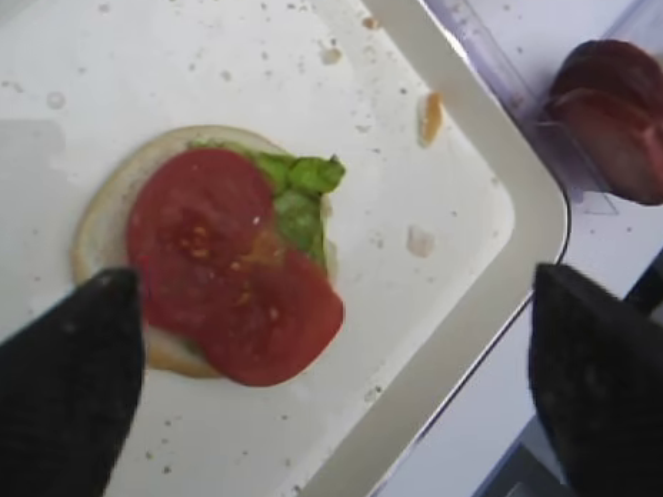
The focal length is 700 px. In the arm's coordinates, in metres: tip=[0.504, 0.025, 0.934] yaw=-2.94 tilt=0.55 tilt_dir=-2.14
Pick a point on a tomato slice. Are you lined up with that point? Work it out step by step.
Tomato slice: pixel (225, 283)
Spot straight below the gripper: (192, 245)
Offset right in the image ≈ 0.011 m
Offset up in the image ≈ -0.012 m
Image right, in the arm's axes = (cos(yaw), sin(yaw)) = (cos(-2.94), sin(-2.94)) = (-0.980, -0.200)
Image up, in the arm's axes = (-sin(yaw), cos(yaw)) = (0.200, -0.980)
Move = offset right × image right + offset up × image up = 0.011 × (-0.980, -0.200) + (-0.012) × (0.200, -0.980) = (-0.013, 0.010) m
Goal = tip + move = (0.504, 0.025) + (-0.013, 0.010) = (0.491, 0.035) m
Length of the move = √((-0.013)² + 0.010²) = 0.016 m
Lined up (within 0.02 m)? 0.016 < 0.02, so yes
